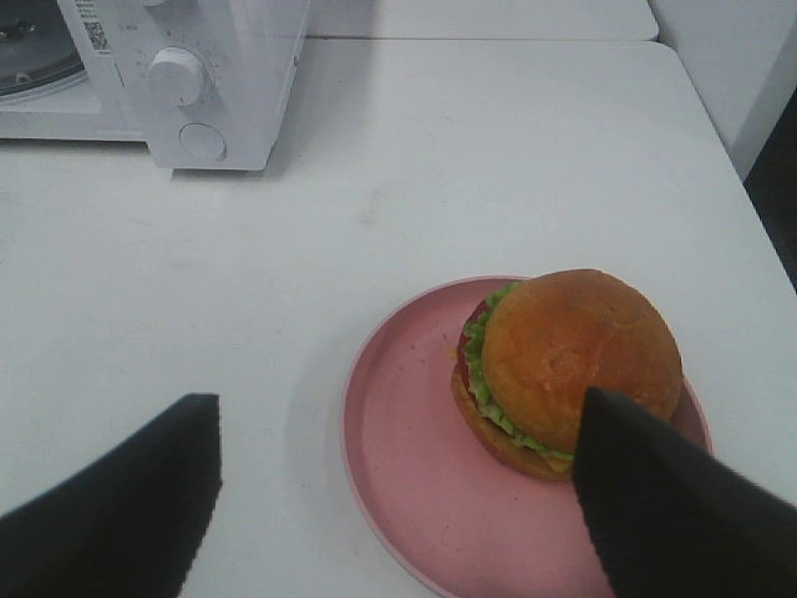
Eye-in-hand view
If I put my fingers on the left side of the round button at pixel (203, 142), from the camera's view, are they between the round button at pixel (203, 142) and the tall golden-bun burger?
(1) no
(2) yes
1

Sweeping across the picture rightward, which of the tall golden-bun burger or the round button at pixel (203, 142) gets touched last?
(1) the tall golden-bun burger
(2) the round button
1

With y measured upward from the image's bottom edge, is the y of the tall golden-bun burger greater than the y of the round button at pixel (203, 142)?
(1) no
(2) yes
1

